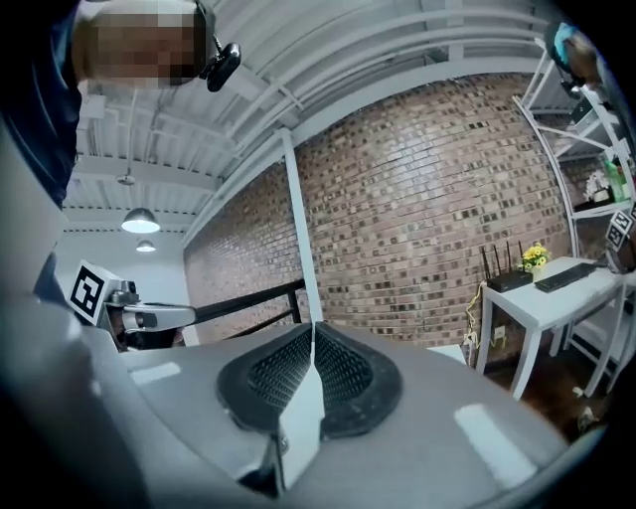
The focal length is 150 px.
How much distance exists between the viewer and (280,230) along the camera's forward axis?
1471mm

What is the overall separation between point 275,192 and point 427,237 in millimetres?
1425

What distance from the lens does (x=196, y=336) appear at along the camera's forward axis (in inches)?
125.31

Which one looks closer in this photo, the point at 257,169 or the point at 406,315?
the point at 406,315

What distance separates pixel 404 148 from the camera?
0.847 metres

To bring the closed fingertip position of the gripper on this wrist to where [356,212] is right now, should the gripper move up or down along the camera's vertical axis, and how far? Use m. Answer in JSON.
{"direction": "up", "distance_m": 0.332}

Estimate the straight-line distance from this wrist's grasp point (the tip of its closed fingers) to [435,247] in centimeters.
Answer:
102.2

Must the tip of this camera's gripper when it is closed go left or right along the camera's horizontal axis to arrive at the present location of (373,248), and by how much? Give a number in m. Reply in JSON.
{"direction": "right", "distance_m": 0.400}

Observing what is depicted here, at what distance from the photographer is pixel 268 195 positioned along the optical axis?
1551 mm

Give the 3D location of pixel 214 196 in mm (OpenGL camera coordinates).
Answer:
(-1626, 837, -2004)

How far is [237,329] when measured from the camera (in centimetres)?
205.0

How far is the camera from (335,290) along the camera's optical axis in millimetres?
1184

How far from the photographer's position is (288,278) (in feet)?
4.698

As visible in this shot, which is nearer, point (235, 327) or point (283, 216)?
point (283, 216)

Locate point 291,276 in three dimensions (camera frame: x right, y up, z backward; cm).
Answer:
(-25.0, -26.3, -141.0)

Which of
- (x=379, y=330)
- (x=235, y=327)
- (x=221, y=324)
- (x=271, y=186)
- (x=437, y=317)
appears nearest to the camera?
(x=437, y=317)

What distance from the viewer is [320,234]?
1244mm

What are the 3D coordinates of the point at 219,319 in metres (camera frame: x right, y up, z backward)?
(-1.897, -1.351, -2.420)

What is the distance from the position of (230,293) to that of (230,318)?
462 mm

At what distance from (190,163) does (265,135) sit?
1.234 metres

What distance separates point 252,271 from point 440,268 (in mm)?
1851

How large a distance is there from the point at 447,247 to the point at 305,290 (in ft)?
3.767

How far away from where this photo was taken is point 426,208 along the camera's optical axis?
0.816 metres

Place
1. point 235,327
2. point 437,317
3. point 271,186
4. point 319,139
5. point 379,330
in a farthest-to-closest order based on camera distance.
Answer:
point 235,327 > point 271,186 > point 319,139 > point 379,330 > point 437,317

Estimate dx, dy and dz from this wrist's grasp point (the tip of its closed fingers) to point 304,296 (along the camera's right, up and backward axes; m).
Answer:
(-0.113, -0.381, -1.226)

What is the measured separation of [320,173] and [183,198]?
2936 mm

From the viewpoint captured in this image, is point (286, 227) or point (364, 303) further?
point (286, 227)
